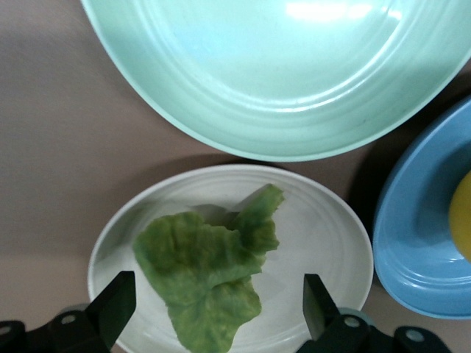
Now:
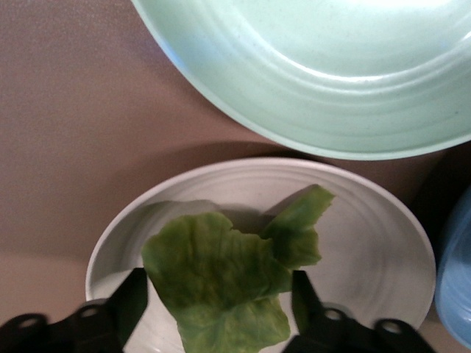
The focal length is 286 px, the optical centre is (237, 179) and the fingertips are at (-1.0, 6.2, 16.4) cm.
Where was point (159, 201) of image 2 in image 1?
[145, 204]
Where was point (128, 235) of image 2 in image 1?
[123, 232]
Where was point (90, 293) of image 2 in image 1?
[93, 283]
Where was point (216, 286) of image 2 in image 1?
[194, 270]
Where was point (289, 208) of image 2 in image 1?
[250, 204]
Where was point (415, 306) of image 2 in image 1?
[361, 276]
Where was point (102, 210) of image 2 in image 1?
[98, 216]
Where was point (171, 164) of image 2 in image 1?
[152, 175]
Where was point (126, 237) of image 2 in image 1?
[122, 234]
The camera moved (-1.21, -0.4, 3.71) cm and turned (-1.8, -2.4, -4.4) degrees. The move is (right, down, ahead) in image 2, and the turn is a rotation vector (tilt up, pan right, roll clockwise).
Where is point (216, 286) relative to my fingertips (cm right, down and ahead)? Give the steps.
Same point in image 1: (194, 270)
Lens distortion: small
Without the rotation = (194, 270) rotated by (1.8, 2.4, 4.4) degrees = (200, 257)
Shift in y = 257 - 286 = -29 px
Pixels from centre = 257 - 179 = 78 px
Depth = (focal length · move down - pixels from centre · move ahead) / shift = (286 · (-0.4) - 78 · 3.71) / (-29) = (-114.4 - 289.38) / (-29) = -403.78 / (-29) = 13.9 cm
Right of the camera = (x - centre x) · depth / focal length = (216 - 237) · 13.9 / 286 = -1.0 cm
Down from the camera = (y - centre y) · depth / focal length = (286 - 179) · 13.9 / 286 = 5.2 cm
From the fingertips = (right, down, depth) - fingertips = (-1.0, 5.2, 13.9) - (-1.0, 6.2, 16.4) = (0.0, -1.0, -2.5) cm
Would the fingertips close on that exact spot? maybe
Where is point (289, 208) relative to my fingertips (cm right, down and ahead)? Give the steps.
Same point in image 1: (250, 204)
Lens distortion: small
Without the rotation = (250, 204) rotated by (1.8, 2.4, 4.4) degrees = (260, 196)
Shift in x = 260 - 289 = -29 px
Pixels from centre = 260 - 237 = 23 px
Depth = (focal length · move right - pixels from centre · move ahead) / shift = (286 · (-1.21) - 23 · 3.71) / (-29) = (-346.06 - 85.33) / (-29) = -431.39 / (-29) = 14.9 cm
Right of the camera = (x - centre x) · depth / focal length = (289 - 237) · 14.9 / 286 = 2.7 cm
Down from the camera = (y - centre y) · depth / focal length = (208 - 179) · 14.9 / 286 = 1.5 cm
From the fingertips = (right, down, depth) - fingertips = (2.7, 1.5, 14.9) - (-1.0, 6.2, 16.4) = (3.7, -4.7, -1.5) cm
Would the fingertips close on that exact spot? no
